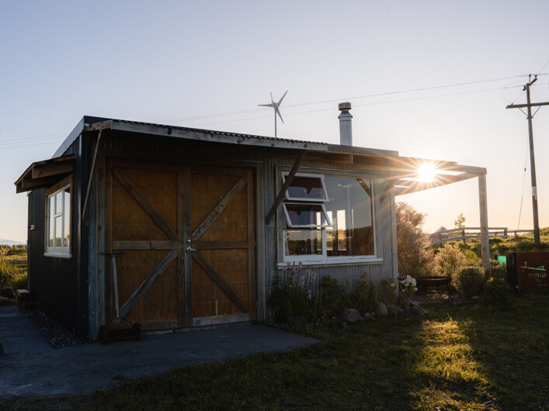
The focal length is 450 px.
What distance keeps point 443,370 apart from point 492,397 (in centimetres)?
70

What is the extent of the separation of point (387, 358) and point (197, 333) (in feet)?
8.53

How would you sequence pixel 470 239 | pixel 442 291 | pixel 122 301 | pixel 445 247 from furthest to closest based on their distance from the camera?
pixel 470 239 > pixel 445 247 > pixel 442 291 > pixel 122 301

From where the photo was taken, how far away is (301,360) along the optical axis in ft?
16.5

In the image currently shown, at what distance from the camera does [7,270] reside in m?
12.3

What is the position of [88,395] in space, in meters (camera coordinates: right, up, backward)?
(-1.56, -1.61, -3.72)

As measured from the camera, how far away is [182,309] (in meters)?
6.45

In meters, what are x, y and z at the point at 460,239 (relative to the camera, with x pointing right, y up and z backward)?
(11.37, -2.08, -28.88)

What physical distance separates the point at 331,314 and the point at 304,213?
5.81ft

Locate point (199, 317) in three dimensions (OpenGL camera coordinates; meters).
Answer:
(-1.11, -1.65, -6.61)

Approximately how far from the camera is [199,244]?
22.0ft

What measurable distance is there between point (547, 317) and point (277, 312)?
4629 mm

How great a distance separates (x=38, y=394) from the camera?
12.2 feet

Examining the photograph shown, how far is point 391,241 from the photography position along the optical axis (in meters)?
9.10

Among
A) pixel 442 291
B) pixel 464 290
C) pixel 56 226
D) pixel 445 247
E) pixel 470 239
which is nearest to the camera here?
pixel 56 226

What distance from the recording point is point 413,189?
495 inches

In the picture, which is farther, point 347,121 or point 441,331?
point 347,121

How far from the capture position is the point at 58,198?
24.8 feet

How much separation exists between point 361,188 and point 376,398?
18.1 feet

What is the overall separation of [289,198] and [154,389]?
438 cm

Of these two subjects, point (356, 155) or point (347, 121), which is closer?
point (356, 155)

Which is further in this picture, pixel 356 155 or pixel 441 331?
pixel 356 155

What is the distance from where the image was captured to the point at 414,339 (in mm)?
6236
